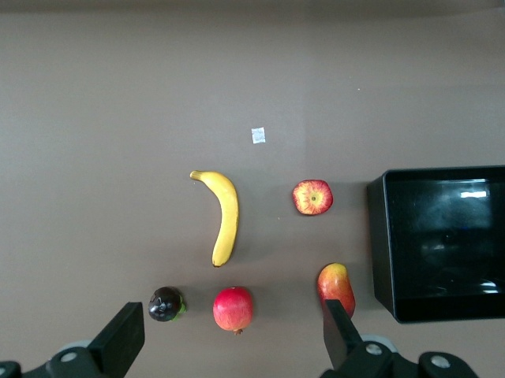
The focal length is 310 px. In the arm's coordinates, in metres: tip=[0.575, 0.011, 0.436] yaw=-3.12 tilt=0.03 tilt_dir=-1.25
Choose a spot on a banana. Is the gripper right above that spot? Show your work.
Banana: pixel (225, 217)
Where the gripper would land: (252, 210)
Offset right in the image: about -0.050 m
Offset up in the image: about -0.010 m
Image right, in the arm's axes = (cos(yaw), sin(yaw)) = (cos(-3.12), sin(-3.12)) = (-1.000, -0.022)
Image up, in the arm's axes = (-sin(yaw), cos(yaw)) = (0.022, -1.000)
Move = offset right * image right + offset up * image up = -0.050 * (-1.000, -0.022) + (-0.010) * (0.022, -1.000) = (0.050, 0.011) m
New position = tip + move = (0.575, 0.011) + (0.050, 0.011) = (0.625, 0.022) m
Length of the move = sqrt(0.050^2 + 0.011^2) = 0.051 m
Lined up (within 0.02 m)? 0.051 >= 0.02, so no
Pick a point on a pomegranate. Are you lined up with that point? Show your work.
Pomegranate: pixel (233, 309)
Where the gripper would land: (252, 210)
Offset right in the image: about -0.035 m
Offset up in the image: about -0.173 m
Image right, in the arm's axes = (cos(yaw), sin(yaw)) = (cos(-3.12), sin(-3.12)) = (-1.000, -0.022)
Image up, in the arm's axes = (-sin(yaw), cos(yaw)) = (0.022, -1.000)
Move = offset right * image right + offset up * image up = -0.035 * (-1.000, -0.022) + (-0.173) * (0.022, -1.000) = (0.031, 0.174) m
New position = tip + move = (0.575, 0.011) + (0.031, 0.174) = (0.606, 0.185) m
Length of the move = sqrt(0.031^2 + 0.174^2) = 0.177 m
Lined up (within 0.02 m)? 0.177 >= 0.02, so no
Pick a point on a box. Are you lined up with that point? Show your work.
Box: pixel (379, 245)
Where the gripper would land: (252, 210)
Offset right in the image: about 0.230 m
Offset up in the image: about -0.060 m
Image right, in the arm's axes = (cos(yaw), sin(yaw)) = (cos(-3.12), sin(-3.12)) = (-1.000, -0.022)
Image up, in the arm's axes = (-sin(yaw), cos(yaw)) = (0.022, -1.000)
Move = offset right * image right + offset up * image up = 0.230 * (-1.000, -0.022) + (-0.060) * (0.022, -1.000) = (-0.231, 0.055) m
New position = tip + move = (0.575, 0.011) + (-0.231, 0.055) = (0.344, 0.066) m
Length of the move = sqrt((-0.231)^2 + 0.055^2) = 0.237 m
Lined up (within 0.02 m)? 0.237 >= 0.02, so no
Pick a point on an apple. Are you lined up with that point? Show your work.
Apple: pixel (312, 198)
Where the gripper would land: (252, 210)
Offset right in the image: about 0.111 m
Offset up in the image: about 0.027 m
Image right, in the arm's axes = (cos(yaw), sin(yaw)) = (cos(-3.12), sin(-3.12)) = (-1.000, -0.022)
Image up, in the arm's axes = (-sin(yaw), cos(yaw)) = (0.022, -1.000)
Move = offset right * image right + offset up * image up = 0.111 * (-1.000, -0.022) + 0.027 * (0.022, -1.000) = (-0.110, -0.029) m
New position = tip + move = (0.575, 0.011) + (-0.110, -0.029) = (0.465, -0.018) m
Length of the move = sqrt((-0.110)^2 + (-0.029)^2) = 0.114 m
Lined up (within 0.02 m)? 0.114 >= 0.02, so no
